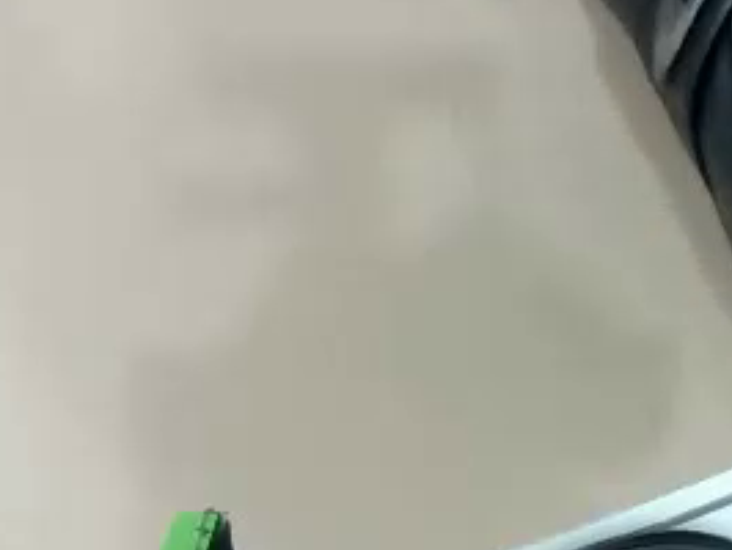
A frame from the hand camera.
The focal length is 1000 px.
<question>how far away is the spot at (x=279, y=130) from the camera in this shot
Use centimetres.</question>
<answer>27.7 cm</answer>
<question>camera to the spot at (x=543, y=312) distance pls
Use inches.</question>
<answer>11.1 in</answer>
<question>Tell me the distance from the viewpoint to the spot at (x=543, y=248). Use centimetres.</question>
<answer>27.9 cm</answer>
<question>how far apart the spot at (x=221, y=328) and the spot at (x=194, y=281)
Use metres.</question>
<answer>0.016 m</answer>
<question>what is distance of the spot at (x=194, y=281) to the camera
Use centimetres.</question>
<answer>28.9 cm</answer>
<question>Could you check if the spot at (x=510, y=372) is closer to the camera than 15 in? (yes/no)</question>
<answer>yes</answer>
